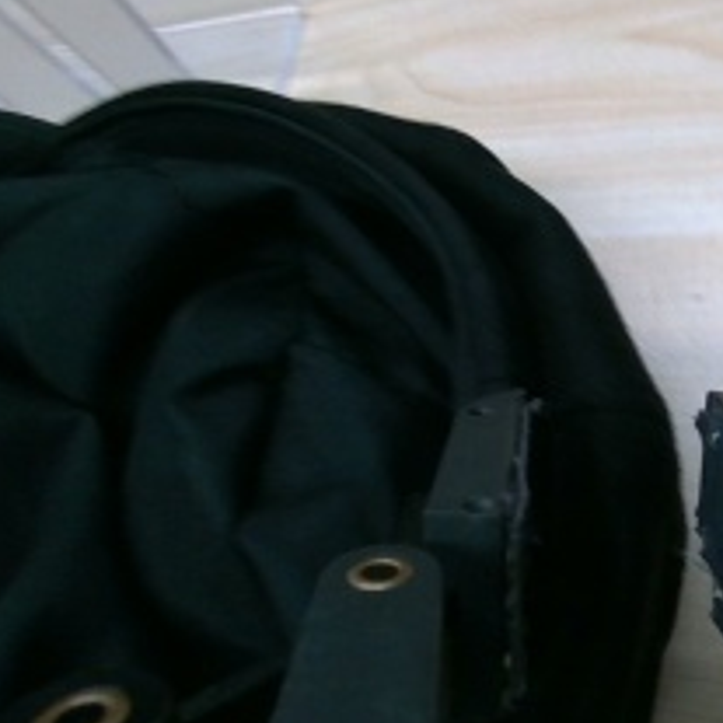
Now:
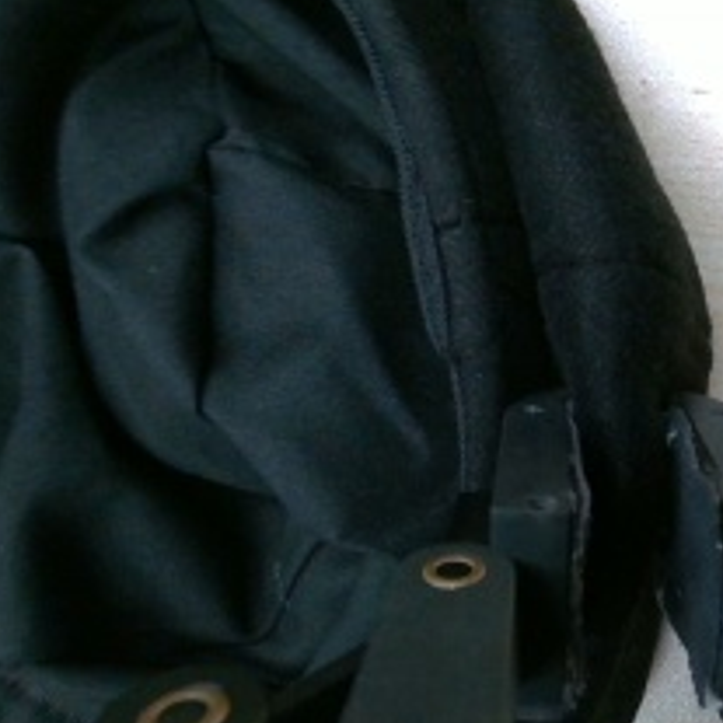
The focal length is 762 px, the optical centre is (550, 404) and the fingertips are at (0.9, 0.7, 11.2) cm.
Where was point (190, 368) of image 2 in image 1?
[232, 502]
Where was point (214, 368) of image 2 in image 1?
[253, 505]
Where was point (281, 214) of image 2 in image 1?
[337, 396]
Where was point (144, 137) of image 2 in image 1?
[240, 330]
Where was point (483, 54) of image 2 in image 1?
[528, 287]
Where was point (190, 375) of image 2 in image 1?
[231, 507]
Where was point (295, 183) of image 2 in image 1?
[353, 376]
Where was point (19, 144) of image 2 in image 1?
[124, 333]
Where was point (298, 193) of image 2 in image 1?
[354, 383]
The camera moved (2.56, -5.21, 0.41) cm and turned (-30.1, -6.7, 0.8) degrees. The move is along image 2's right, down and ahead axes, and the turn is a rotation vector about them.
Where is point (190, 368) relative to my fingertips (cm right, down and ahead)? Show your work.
In image 1: (232, 502)
Lens distortion: small
Corrected for the turn = (232, 502) rotated by (30.1, 6.7, -0.8) degrees = (314, 93)
Disparity in y = 93 - 368 = -275 px
Pixels from centre = 93 - 404 = -311 px
Depth = (focal length * move down - pixels from centre * move ahead) / disparity = (762 * (-5.21) - (-311) * 0.41) / (-275) = (-3970.02 - (-127.51)) / (-275) = -3842.51 / (-275) = 14.0 cm
Right of the camera = (x - centre x) * depth / focal length = (190 - 550) * 14.0 / 762 = -6.6 cm
Down from the camera = (y - centre y) * depth / focal length = (368 - 404) * 14.0 / 762 = -0.7 cm
Offset = (right, down, depth) - fingertips = (-6.6, -0.7, 14.0) - (0.9, 0.7, 11.2) = (-7.5, -1.4, 2.8) cm
Between the fingers? no
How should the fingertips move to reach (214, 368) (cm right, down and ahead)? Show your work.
In image 1: (253, 505)
Lens distortion: small
Corrected for the turn = (253, 505) rotated by (30.1, 6.7, -0.8) degrees = (335, 95)
Disparity in y = 95 - 368 = -273 px
Pixels from centre = 95 - 404 = -309 px
Depth = (focal length * move down - pixels from centre * move ahead) / disparity = (762 * (-5.21) - (-309) * 0.41) / (-273) = (-3970.02 - (-126.69)) / (-273) = -3843.33 / (-273) = 14.1 cm
Right of the camera = (x - centre x) * depth / focal length = (214 - 550) * 14.1 / 762 = -6.2 cm
Down from the camera = (y - centre y) * depth / focal length = (368 - 404) * 14.1 / 762 = -0.7 cm
Offset = (right, down, depth) - fingertips = (-6.2, -0.7, 14.1) - (0.9, 0.7, 11.2) = (-7.1, -1.4, 2.9) cm
Between the fingers? no
